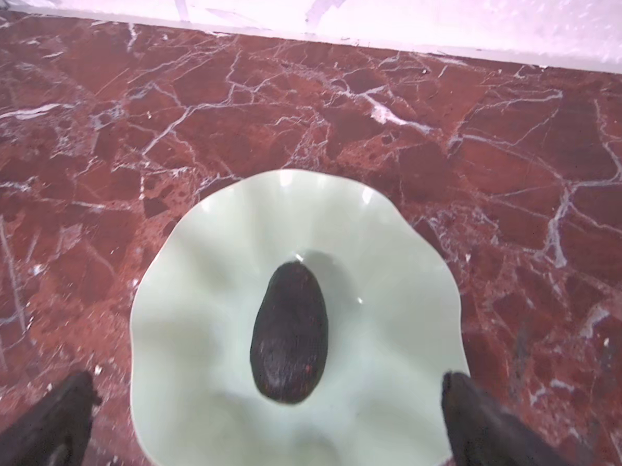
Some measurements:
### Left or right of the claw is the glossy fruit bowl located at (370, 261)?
right

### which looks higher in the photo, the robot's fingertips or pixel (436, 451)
the robot's fingertips

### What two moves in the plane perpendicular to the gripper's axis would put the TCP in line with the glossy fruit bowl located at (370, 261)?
right by 8.9cm, down by 9.0cm

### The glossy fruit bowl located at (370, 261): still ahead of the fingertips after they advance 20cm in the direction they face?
no

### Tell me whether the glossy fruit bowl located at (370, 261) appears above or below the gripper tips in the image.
above

